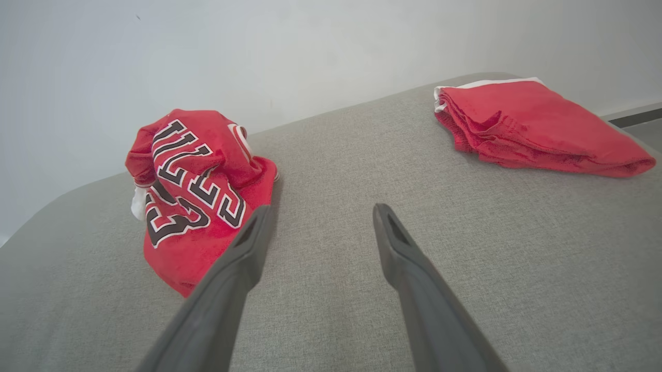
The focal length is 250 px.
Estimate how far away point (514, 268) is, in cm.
18.9
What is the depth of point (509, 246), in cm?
20.0
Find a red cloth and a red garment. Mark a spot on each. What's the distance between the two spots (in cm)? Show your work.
Red cloth: pixel (513, 123), depth ~ 22.0 cm
Red garment: pixel (208, 181), depth ~ 22.8 cm
Difference in the image plane ~ 28.1 cm
Depth difference = 22.8 - 22.0 = 0.8 cm
Total distance = sqrt(difference in the image plane**2 + depth difference**2) = sqrt(28.1**2 + 0.8**2) = 28.1 cm
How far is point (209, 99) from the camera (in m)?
0.594
